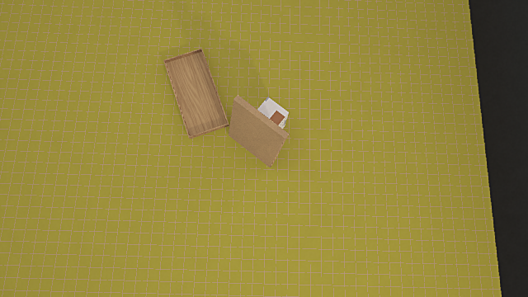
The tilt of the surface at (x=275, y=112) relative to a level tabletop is 0°.
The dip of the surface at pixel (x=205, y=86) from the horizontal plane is 0°.
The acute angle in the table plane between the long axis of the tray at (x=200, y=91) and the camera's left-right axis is 70°.
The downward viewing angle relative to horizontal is 77°.
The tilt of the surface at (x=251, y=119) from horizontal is 78°.
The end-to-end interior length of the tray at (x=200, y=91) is 15 cm.
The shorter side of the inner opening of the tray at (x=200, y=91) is 7 cm.
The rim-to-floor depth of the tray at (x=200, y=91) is 1 cm.
